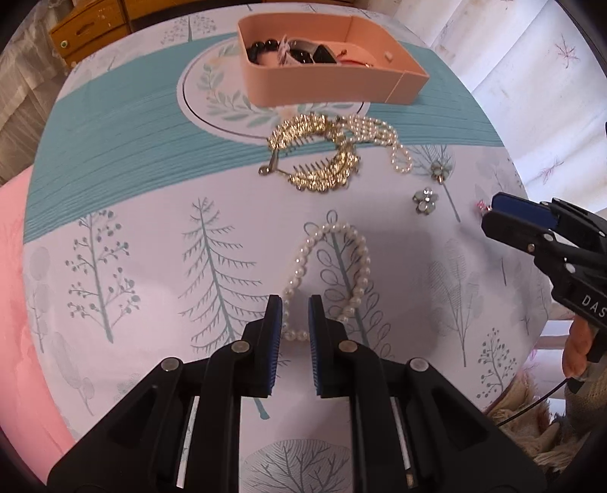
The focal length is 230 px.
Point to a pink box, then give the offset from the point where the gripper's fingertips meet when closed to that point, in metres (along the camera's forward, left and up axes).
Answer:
[334, 85], offset (0.044, -0.033, 0.171)

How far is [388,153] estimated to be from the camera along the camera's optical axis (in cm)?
19.0

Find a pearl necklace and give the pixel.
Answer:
(379, 132)

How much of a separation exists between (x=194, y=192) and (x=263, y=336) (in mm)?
120

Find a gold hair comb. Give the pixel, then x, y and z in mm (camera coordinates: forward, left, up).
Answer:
(314,155), at (179, -13, 66)

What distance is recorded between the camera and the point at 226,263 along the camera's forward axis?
151 mm

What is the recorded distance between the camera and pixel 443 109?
0.751 feet

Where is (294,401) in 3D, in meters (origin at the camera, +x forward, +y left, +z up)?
(0.135, 0.002, -0.114)

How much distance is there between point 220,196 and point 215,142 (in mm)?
50

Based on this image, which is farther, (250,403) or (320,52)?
(320,52)

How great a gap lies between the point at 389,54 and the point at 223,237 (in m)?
0.28

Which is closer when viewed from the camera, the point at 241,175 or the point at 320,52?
the point at 241,175

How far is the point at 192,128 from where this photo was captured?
0.562 feet

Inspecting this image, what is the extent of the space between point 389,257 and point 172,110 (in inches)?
9.13

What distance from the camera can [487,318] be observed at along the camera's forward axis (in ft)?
0.56

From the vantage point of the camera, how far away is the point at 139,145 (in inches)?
6.35

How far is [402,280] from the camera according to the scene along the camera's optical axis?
6.49 inches

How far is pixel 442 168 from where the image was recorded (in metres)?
0.20

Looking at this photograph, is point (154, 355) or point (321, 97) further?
point (321, 97)

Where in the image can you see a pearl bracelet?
(326, 273)

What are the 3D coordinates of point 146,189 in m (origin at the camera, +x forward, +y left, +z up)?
(0.154, 0.119, 0.039)
